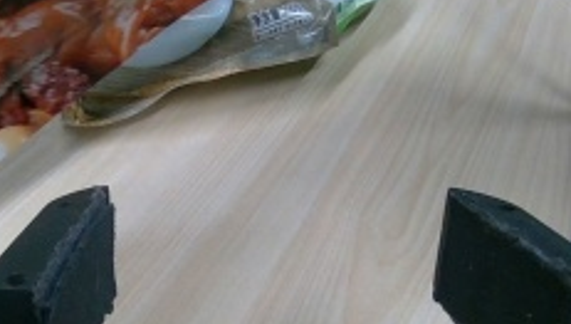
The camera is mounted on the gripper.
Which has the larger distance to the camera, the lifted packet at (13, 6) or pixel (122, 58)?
Pixel (122, 58).
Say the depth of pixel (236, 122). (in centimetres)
26.6 cm.
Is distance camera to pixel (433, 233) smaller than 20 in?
Yes.
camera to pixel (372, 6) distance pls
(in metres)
0.341 m.
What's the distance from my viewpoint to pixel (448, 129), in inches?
11.3 in.
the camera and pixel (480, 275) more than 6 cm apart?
Yes.
